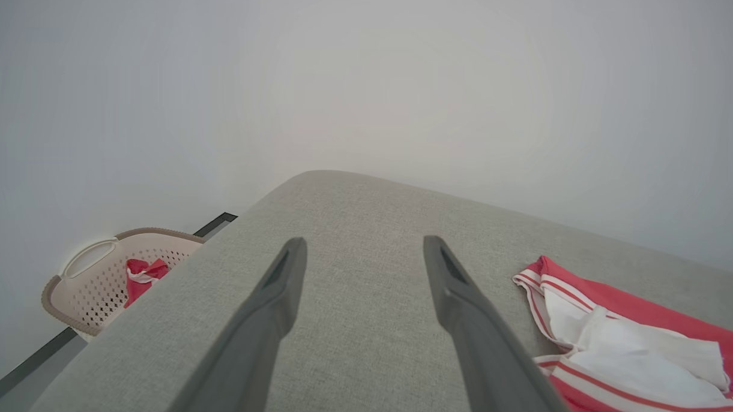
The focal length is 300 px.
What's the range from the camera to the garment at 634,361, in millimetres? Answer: 215 mm
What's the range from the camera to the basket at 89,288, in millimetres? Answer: 581 mm
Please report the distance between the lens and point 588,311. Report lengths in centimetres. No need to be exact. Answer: 27 cm
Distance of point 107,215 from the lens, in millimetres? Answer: 606 mm
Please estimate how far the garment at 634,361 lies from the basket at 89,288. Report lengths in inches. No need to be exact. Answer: 33 in
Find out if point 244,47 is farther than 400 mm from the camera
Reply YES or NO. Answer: YES
